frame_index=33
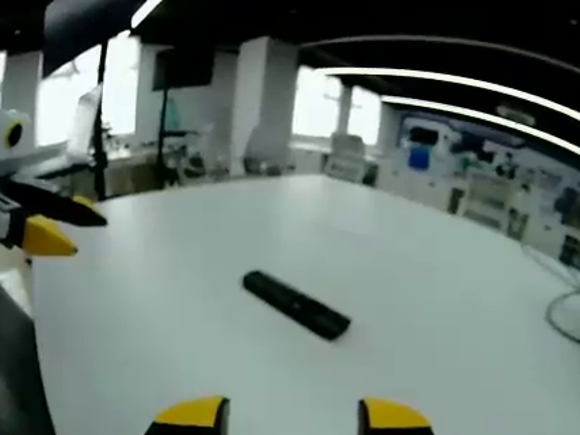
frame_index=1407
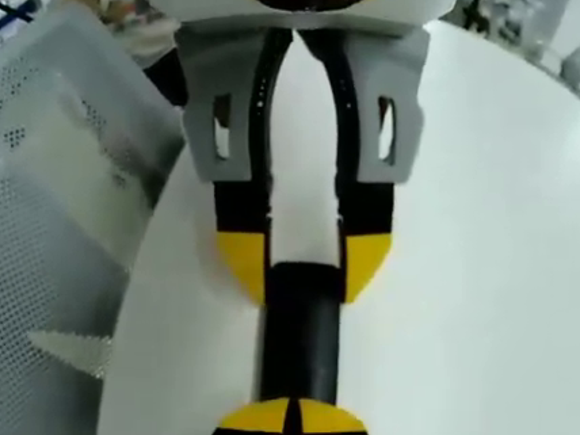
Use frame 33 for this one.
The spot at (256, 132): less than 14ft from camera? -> yes
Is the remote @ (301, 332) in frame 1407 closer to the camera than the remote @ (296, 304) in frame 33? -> yes
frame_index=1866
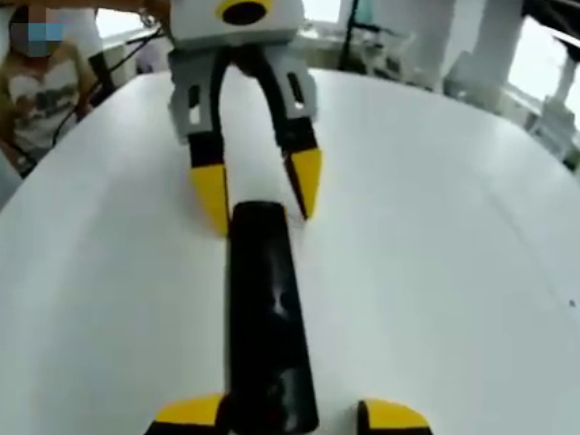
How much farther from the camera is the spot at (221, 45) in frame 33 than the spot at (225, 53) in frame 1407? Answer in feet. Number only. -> 12.2
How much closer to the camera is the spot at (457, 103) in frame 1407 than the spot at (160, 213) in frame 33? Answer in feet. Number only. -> 1.2
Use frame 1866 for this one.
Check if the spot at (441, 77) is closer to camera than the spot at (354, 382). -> no
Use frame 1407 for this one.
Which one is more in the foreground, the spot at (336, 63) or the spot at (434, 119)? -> spot at (336, 63)
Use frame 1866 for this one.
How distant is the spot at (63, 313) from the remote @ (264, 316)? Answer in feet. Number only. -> 0.4
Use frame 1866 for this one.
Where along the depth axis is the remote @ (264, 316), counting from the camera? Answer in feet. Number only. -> 0.5
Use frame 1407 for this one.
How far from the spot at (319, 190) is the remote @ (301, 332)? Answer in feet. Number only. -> 0.3
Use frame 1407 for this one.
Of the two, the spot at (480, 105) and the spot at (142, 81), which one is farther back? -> spot at (480, 105)
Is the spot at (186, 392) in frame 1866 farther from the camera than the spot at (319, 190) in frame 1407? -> no
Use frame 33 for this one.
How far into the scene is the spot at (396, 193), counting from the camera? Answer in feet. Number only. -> 9.0
